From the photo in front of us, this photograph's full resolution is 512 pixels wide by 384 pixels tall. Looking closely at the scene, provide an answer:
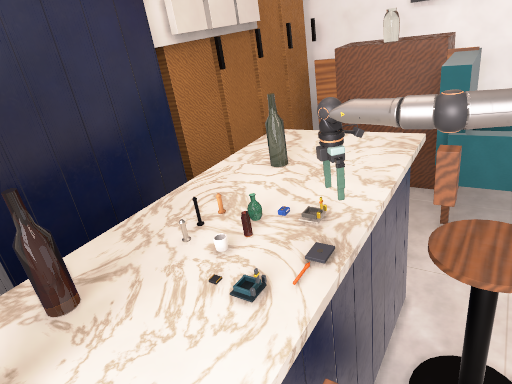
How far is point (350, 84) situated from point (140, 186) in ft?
6.557

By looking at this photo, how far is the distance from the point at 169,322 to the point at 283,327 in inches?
10.03

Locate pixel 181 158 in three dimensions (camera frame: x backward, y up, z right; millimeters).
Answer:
(-2278, 209, -465)

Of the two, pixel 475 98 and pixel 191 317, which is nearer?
pixel 475 98

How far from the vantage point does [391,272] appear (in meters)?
1.630

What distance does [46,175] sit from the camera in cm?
160.3

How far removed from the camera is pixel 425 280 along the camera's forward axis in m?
2.134

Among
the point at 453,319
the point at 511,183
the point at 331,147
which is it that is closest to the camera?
the point at 331,147

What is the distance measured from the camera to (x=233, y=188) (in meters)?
1.413

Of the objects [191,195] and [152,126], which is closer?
[191,195]

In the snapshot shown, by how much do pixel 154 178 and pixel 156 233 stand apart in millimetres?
998

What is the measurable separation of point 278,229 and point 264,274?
210mm

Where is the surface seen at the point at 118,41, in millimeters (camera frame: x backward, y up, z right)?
(-1818, 750, -685)

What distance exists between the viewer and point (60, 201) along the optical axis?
5.477ft

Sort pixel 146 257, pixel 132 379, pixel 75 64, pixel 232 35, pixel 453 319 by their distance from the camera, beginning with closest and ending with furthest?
pixel 132 379 → pixel 146 257 → pixel 75 64 → pixel 453 319 → pixel 232 35

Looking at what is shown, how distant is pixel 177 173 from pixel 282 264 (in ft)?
4.829

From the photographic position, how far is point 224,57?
256.6cm

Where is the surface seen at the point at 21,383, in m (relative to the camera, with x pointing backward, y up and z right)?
(-0.714, -0.375, -0.459)

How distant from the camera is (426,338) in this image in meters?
1.775

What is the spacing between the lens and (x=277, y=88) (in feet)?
10.531

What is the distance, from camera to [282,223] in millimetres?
1120

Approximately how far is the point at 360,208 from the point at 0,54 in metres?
1.457

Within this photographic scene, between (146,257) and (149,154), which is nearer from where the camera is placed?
(146,257)
